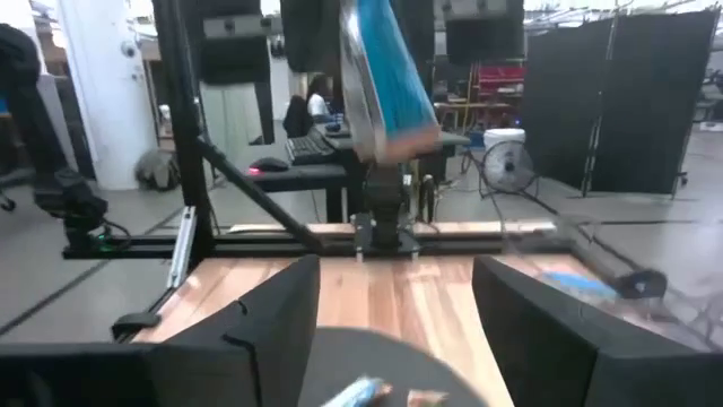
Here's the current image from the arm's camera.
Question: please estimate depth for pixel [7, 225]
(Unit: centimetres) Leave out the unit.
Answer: 346.7

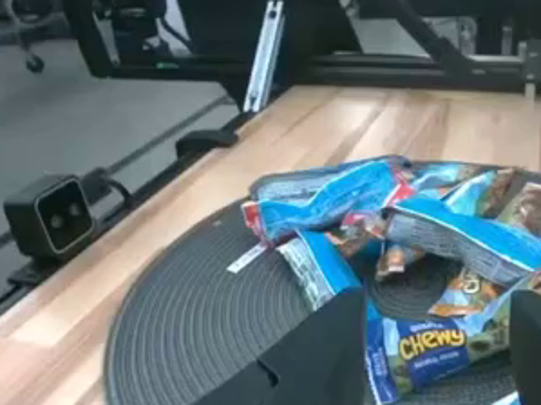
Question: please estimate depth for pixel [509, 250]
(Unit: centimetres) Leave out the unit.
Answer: 31.1

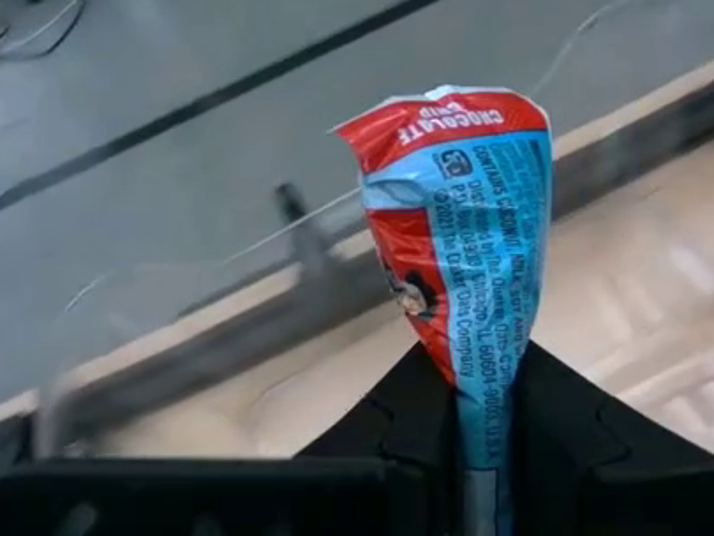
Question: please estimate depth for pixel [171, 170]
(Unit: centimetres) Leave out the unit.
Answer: 165.2

